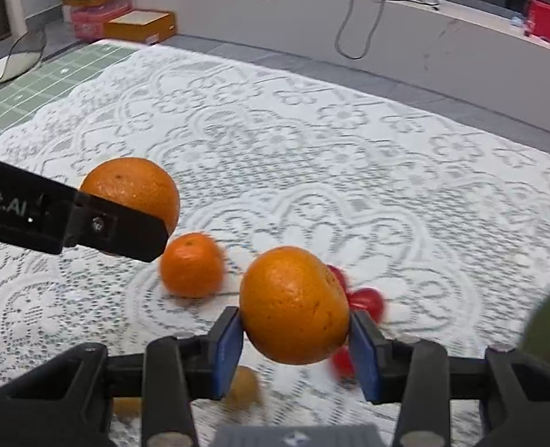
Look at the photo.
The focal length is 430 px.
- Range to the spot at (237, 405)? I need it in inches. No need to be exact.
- The camera is 9 in from the spot at (237, 405).
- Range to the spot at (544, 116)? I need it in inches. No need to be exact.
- The camera is 51 in from the spot at (544, 116).
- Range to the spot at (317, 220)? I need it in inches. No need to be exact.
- The camera is 14 in from the spot at (317, 220).
